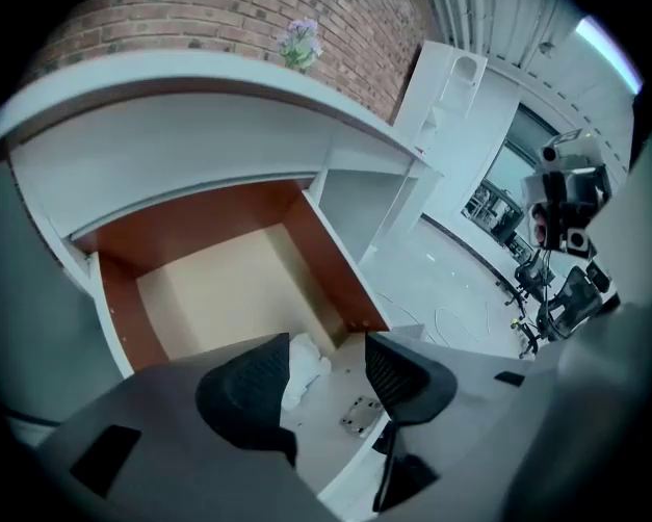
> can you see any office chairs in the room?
yes, over on the right
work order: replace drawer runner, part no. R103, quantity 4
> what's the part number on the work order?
the part number is R103.
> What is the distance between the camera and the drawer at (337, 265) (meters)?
0.267 metres
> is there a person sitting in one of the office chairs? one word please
no
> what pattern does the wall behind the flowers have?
reddish-brown brick pattern
